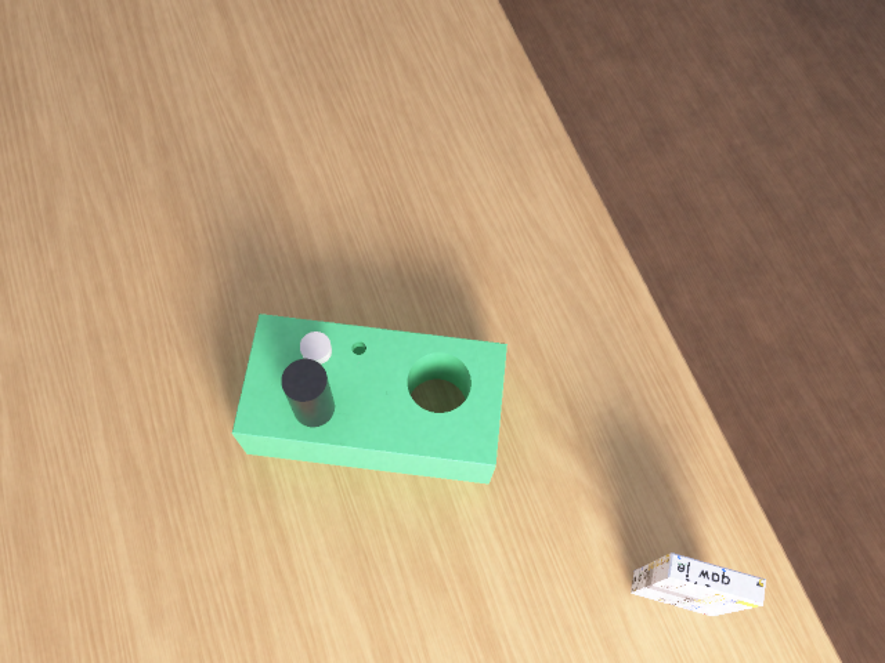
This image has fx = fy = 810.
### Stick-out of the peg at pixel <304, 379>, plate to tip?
41 millimetres.

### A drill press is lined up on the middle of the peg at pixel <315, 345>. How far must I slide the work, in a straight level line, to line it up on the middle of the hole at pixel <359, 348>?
22 millimetres.

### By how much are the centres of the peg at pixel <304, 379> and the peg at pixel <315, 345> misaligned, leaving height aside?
31 millimetres.

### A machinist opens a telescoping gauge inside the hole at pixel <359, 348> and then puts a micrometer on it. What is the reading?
8 millimetres.

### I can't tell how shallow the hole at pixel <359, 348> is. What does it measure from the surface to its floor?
7 millimetres.

